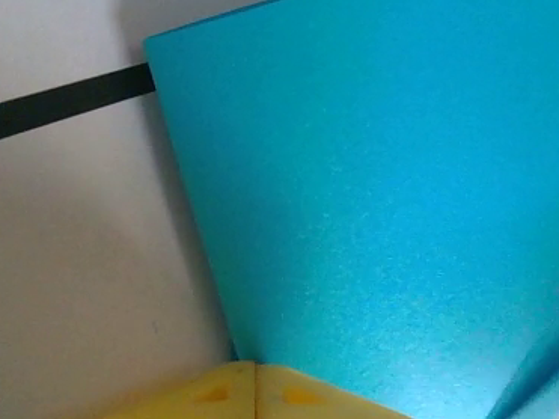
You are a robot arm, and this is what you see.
* **gripper approach distance the teal paper near (395, 133):** 0.7 inches
* **the teal paper near (395, 133) lateral offset from jaws:** 0.9 inches to the right
